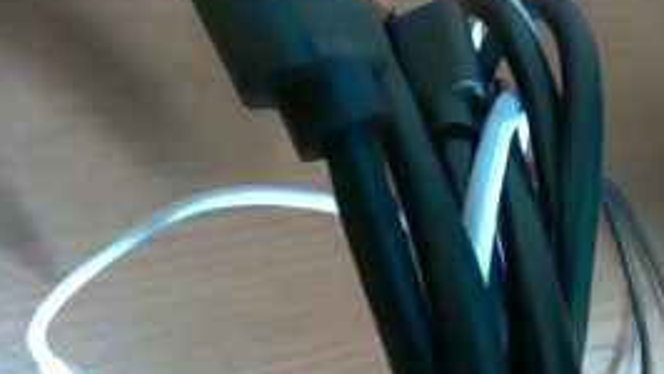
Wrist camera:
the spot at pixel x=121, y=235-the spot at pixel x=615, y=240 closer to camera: the spot at pixel x=121, y=235
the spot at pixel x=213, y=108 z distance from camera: 264 mm
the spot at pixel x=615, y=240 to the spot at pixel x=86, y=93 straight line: 256 mm
